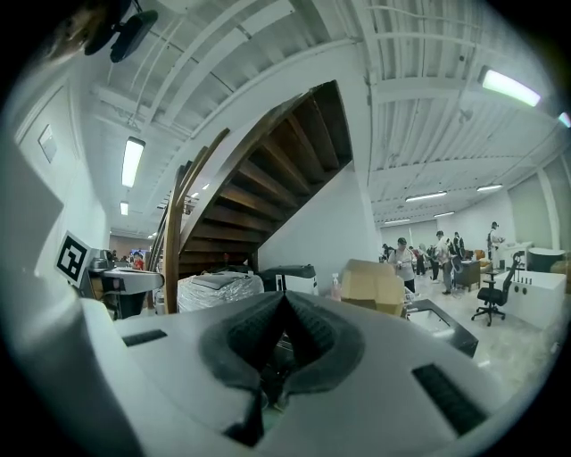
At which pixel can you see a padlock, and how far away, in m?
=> I can't spot any padlock.
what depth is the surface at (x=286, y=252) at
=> I'd estimate 2.04 meters.
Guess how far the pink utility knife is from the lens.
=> I can't see the pink utility knife here.
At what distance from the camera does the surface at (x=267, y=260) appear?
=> 2.20 meters from the camera.
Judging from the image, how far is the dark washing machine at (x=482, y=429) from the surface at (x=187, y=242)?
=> I'd need a view that shows the dark washing machine, and this one doesn't.
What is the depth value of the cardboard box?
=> About 0.97 meters.
